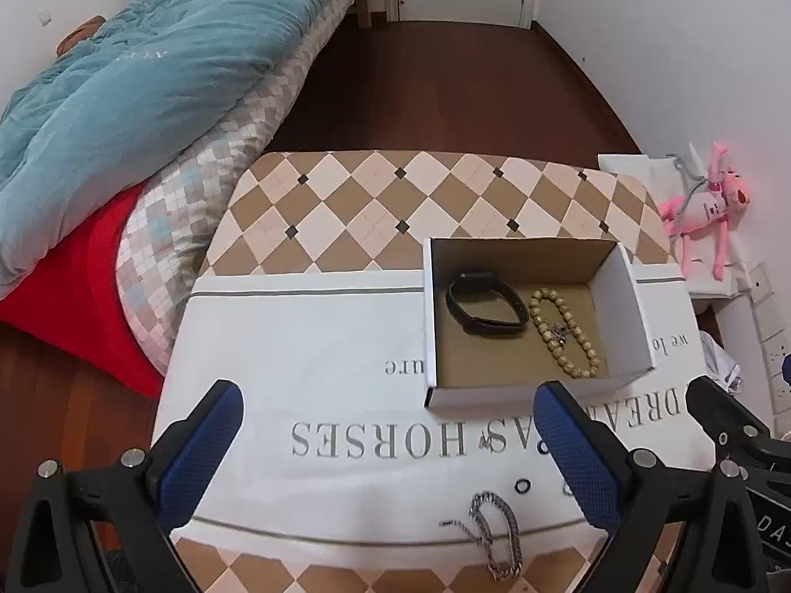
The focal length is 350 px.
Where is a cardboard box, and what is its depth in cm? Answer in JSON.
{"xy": [471, 370], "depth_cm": 28.7}
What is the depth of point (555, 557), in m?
0.196
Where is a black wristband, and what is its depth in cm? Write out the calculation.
Position in the image: (471, 282)
Edges: (487, 271), (487, 335)
Size in the image = 335 - 271 = 64 px
Real size ≈ 5.6 cm
Depth = focal length * real size / size in the image = 350 * 5.6 / 64 = 30.6 cm
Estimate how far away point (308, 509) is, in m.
0.235
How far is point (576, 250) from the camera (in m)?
0.278
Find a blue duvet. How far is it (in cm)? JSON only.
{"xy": [135, 92], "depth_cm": 33.0}
